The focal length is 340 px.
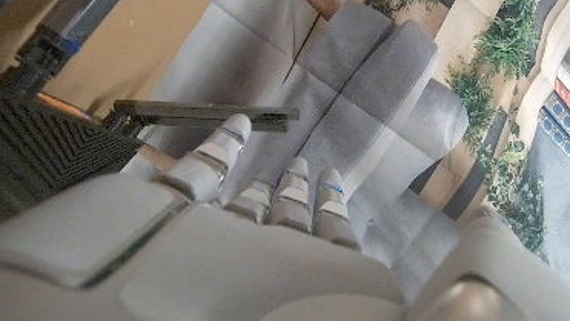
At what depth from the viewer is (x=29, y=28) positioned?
17.0 centimetres

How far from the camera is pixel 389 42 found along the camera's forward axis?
0.512 metres

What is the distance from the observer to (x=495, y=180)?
525mm

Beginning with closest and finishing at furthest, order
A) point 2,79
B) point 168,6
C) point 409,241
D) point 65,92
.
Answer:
point 2,79 < point 65,92 < point 168,6 < point 409,241

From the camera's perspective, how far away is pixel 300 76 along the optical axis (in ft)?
1.826

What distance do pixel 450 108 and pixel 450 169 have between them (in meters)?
0.094

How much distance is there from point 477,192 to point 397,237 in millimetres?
154

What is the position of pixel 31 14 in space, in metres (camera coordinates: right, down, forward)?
(-0.109, -0.060, 0.169)

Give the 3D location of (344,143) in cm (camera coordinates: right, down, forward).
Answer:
(10.3, -2.6, 56.2)

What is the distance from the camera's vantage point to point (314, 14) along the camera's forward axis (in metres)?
0.539

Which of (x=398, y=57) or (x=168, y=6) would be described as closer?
(x=168, y=6)

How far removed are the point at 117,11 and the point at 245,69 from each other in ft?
1.081

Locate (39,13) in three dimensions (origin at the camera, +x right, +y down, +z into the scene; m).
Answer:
(-0.107, -0.061, 0.171)

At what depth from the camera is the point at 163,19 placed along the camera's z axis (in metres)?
0.291

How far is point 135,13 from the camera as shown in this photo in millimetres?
248

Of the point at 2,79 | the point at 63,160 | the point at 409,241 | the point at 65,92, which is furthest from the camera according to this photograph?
the point at 409,241

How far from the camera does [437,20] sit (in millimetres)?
508

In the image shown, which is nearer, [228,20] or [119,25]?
[119,25]

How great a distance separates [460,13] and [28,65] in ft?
1.828

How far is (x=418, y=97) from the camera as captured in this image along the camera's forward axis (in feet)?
1.696

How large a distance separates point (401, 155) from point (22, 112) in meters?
0.493

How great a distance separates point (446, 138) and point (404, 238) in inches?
7.06

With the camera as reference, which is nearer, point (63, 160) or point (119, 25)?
point (63, 160)
